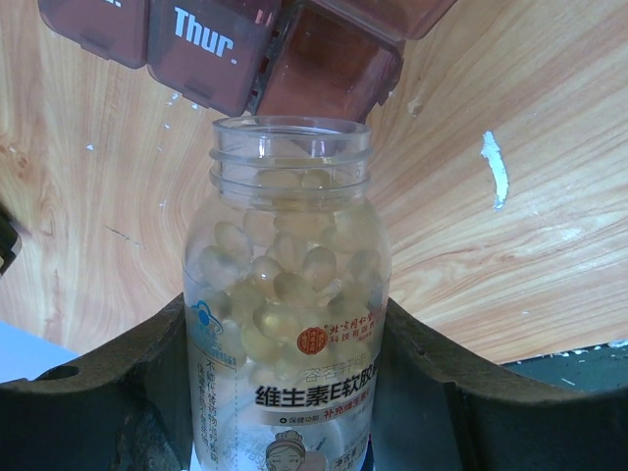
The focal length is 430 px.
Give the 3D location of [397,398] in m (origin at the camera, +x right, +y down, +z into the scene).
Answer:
(0.019, 0.037, 0.097)

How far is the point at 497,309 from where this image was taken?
0.649 ft

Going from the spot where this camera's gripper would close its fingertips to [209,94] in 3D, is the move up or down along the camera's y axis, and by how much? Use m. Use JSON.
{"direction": "up", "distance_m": 0.055}

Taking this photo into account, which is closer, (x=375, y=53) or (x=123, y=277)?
(x=375, y=53)

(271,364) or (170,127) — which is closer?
(271,364)

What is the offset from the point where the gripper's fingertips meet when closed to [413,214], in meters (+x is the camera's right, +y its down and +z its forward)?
(0.047, -0.027, 0.012)

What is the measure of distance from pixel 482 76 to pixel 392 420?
0.090 meters

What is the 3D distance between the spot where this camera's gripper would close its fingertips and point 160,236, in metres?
0.108

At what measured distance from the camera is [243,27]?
0.301 ft

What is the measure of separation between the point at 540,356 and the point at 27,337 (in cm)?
58.8

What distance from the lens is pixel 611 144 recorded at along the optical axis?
119mm

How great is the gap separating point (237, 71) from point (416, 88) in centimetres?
5.1

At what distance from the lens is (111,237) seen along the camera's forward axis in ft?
0.793

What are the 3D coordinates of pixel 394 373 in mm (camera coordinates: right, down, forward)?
(19, 32, 100)

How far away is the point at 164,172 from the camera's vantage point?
0.179m

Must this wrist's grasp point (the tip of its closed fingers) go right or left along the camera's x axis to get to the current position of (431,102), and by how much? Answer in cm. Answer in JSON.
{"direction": "right", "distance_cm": 4.3}

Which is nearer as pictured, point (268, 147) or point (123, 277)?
point (268, 147)

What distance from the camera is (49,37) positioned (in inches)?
5.38

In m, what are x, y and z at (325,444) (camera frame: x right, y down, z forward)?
(0.003, 0.049, 0.099)

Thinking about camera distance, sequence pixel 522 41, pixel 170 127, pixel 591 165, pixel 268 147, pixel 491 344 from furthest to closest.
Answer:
pixel 491 344, pixel 170 127, pixel 591 165, pixel 522 41, pixel 268 147

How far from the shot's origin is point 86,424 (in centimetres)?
5.1

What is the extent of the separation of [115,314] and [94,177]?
0.201 meters

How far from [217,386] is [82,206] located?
0.172m

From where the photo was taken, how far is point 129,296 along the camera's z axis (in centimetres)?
31.2

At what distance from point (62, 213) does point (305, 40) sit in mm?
202

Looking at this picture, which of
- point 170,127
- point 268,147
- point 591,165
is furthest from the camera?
point 170,127

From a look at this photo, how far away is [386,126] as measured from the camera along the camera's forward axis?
0.132 metres
